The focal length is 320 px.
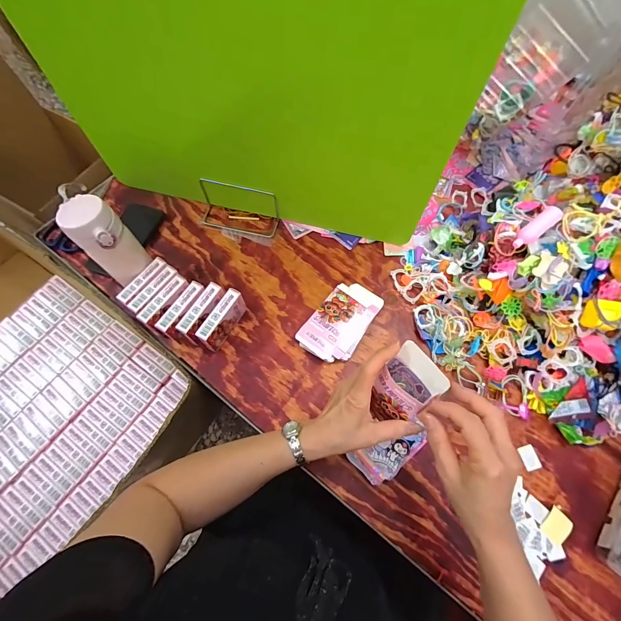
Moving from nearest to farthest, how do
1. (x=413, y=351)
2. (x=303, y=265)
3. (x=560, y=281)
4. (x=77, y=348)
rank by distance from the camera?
(x=413, y=351), (x=560, y=281), (x=303, y=265), (x=77, y=348)

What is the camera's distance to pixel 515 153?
732 millimetres

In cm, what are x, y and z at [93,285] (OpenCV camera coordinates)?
(-39.9, -4.5, 59.2)

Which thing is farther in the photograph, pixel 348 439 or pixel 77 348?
pixel 77 348

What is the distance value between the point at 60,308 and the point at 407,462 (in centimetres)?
77.8

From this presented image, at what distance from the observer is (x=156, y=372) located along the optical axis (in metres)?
0.651

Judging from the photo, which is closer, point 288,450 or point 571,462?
point 288,450

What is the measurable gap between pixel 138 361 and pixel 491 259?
27.38 inches

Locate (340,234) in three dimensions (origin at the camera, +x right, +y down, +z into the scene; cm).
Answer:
(5.9, -14.9, 63.7)

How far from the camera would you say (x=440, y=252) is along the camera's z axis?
0.613m

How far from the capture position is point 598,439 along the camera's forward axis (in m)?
0.490

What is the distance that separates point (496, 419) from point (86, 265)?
2.284ft

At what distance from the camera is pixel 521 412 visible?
1.661 feet

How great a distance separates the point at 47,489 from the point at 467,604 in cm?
69.1

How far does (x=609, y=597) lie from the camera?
42.1 cm

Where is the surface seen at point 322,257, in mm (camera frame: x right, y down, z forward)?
(23, -103, 625)

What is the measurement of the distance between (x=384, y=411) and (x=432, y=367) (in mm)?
85

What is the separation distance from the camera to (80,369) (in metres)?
0.665

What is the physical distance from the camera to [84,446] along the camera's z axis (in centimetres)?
60.0

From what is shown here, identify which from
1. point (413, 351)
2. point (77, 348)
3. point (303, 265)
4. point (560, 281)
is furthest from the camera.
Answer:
point (77, 348)

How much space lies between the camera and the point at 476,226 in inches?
23.36

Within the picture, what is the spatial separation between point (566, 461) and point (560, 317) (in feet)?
0.719
